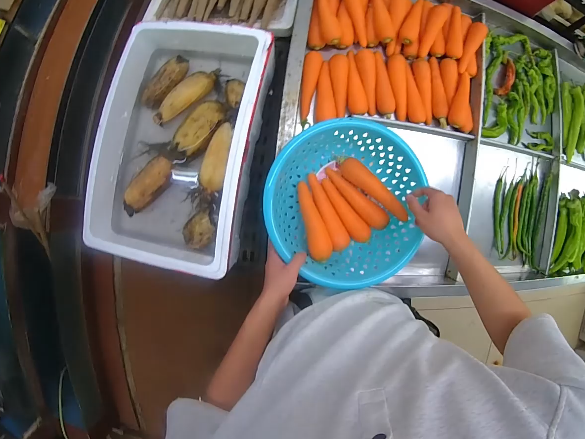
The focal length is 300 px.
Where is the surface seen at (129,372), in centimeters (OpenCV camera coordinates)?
(-101.4, 91.2, 146.6)

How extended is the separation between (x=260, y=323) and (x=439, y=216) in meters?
0.350

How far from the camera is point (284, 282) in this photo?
0.527 m

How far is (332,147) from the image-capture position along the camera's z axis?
24.12 inches

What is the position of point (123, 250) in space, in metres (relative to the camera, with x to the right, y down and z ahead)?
(-0.343, 0.064, 0.541)

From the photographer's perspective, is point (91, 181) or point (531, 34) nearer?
point (91, 181)

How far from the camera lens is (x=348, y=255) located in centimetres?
65.0

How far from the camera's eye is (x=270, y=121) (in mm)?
722

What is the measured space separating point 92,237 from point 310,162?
500 mm

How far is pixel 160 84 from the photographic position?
0.619 m

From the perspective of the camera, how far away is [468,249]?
1.378 ft

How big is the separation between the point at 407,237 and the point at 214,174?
16.40 inches

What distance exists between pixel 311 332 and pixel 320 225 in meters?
0.238

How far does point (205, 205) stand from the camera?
25.05 inches

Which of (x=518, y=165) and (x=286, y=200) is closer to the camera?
(x=286, y=200)

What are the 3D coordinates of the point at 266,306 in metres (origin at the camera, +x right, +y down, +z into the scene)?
(-0.048, 0.148, 0.505)

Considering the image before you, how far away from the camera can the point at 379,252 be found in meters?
0.624

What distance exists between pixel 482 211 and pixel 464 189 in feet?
0.331

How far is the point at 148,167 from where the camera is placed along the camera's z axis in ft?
2.028

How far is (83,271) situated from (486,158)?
6.108ft

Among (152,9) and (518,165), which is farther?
(518,165)
